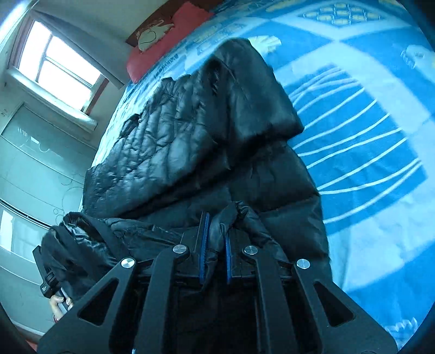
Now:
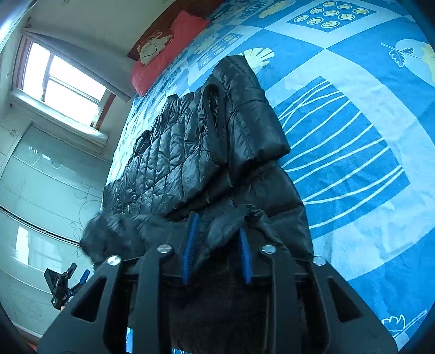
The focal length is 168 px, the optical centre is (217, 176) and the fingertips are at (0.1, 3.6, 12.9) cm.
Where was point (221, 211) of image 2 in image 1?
[214, 199]
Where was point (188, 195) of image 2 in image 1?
[174, 177]
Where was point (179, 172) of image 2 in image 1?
[166, 152]
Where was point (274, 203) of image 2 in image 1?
[283, 191]
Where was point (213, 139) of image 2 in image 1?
[210, 112]
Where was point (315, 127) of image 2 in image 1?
[327, 111]
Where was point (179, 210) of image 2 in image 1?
[162, 195]
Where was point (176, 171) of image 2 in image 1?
[162, 152]
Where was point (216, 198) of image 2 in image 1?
[209, 184]
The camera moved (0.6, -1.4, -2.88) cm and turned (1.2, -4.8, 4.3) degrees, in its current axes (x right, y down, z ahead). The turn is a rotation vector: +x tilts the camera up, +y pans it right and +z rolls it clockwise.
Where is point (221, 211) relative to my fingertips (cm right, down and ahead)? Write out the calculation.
Same point in image 1: (214, 199)
Lens distortion: small
Without the rotation = (214, 199) rotated by (-1.2, 4.8, -4.3) degrees = (230, 202)
Shift in x = 230 − 221 = 9 px, too small to triangulate
Estimated depth ≈ 16.5 cm
Right of the camera = (x − centre x) × depth ÷ focal length = (221 − 217) × 16.5 ÷ 168 = 0.4 cm
Down from the camera = (y − centre y) × depth ÷ focal length = (211 − 176) × 16.5 ÷ 168 = 3.4 cm
Offset = (right, down, depth) − fingertips = (0.4, 3.4, 16.5) − (0.1, 3.6, 12.9) = (0.3, -0.2, 3.6) cm
Between the fingers? no
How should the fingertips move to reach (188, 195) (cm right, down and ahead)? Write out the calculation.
Same point in image 1: (174, 177)
Lens distortion: small
Without the rotation = (174, 177) rotated by (-1.2, 4.8, -4.3) degrees = (189, 183)
Shift in y = 183 − 195 = -12 px
Pixels from centre = 183 − 176 = 7 px
Depth = (focal length × move down − pixels from centre × move ahead) ÷ shift = (168 × (-1.4) − 7 × (-2.88)) ÷ (-12) = (-235.2 − (-20.16)) ÷ (-12) = -215.04 ÷ (-12) = 17.9 cm
Right of the camera = (x − centre x) × depth ÷ focal length = (188 − 217) × 17.9 ÷ 168 = -3.1 cm
Down from the camera = (y − centre y) × depth ÷ focal length = (195 − 176) × 17.9 ÷ 168 = 2.0 cm
Offset = (right, down, depth) − fingertips = (-3.1, 2.0, 17.9) − (0.1, 3.6, 12.9) = (-3.2, -1.6, 5.0) cm
Between the fingers? no
